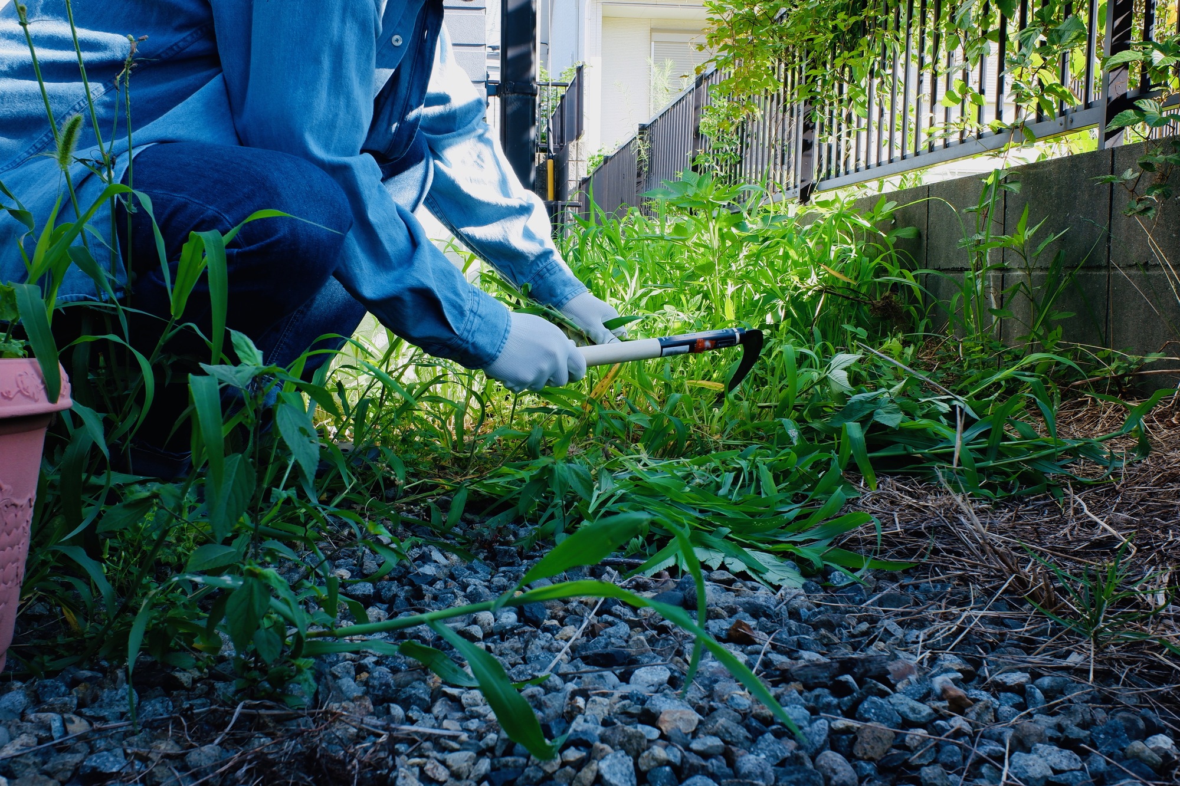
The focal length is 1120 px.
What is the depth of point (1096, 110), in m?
1.842
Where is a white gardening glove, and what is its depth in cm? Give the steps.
Pixel: (536, 357)
Edges: (485, 366), (584, 359)
Span in the image = √((584 − 485)² + (366 − 359)²) = 99 px
Actual span ≈ 12.6 cm
Distance from the camera = focal length × actual span ÷ span in the image = 1120 × 12.6 ÷ 99 = 142.5 cm
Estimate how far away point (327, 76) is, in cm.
128.9
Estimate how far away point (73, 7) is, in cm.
132.0
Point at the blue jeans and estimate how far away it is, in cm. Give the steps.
Pixel: (253, 266)
Edges: (161, 476), (272, 153)
Span in the image = √((272 − 161)² + (476 − 153)²) = 342 px
Actual span ≈ 38.7 cm
Distance from the camera = focal length × actual span ÷ span in the image = 1120 × 38.7 ÷ 342 = 126.7 cm
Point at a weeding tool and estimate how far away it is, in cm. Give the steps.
Pixel: (682, 349)
Edges: (580, 349), (760, 347)
Span in the image = √((760 − 580)² + (349 − 347)²) = 180 px
Actual span ≈ 25.9 cm
Distance from the camera = focal length × actual span ÷ span in the image = 1120 × 25.9 ÷ 180 = 161.2 cm
